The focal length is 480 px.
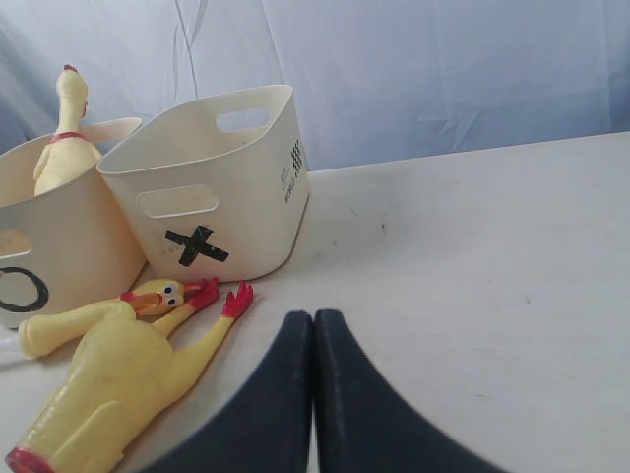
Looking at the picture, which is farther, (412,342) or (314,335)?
(412,342)

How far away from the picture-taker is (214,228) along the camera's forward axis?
0.462 m

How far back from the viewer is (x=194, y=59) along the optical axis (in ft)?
2.622

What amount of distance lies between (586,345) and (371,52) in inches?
20.70

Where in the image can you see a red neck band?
(62,136)

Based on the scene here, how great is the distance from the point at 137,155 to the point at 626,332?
18.88 inches

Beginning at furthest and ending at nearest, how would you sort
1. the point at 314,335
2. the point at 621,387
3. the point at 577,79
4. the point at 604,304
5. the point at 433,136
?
the point at 433,136 > the point at 577,79 > the point at 604,304 > the point at 621,387 > the point at 314,335

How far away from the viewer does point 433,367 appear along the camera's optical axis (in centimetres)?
35.5

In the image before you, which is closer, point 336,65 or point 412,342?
point 412,342

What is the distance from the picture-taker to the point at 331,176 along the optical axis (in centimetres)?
67.9

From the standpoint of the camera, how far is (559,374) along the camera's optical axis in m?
0.326

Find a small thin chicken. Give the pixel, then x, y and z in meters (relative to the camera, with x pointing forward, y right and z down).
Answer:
[80,319], at (0.451, -0.215, 0.096)

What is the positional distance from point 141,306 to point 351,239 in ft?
0.730

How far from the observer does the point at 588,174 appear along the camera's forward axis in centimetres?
53.2

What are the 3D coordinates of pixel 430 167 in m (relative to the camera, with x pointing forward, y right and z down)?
(0.636, 0.153, -0.064)

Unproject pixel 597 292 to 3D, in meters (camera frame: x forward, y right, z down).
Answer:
(0.382, 0.221, 0.060)

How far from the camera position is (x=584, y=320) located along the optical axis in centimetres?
36.0

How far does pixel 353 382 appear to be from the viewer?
8.2cm

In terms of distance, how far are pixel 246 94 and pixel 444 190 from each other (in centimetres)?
28.0
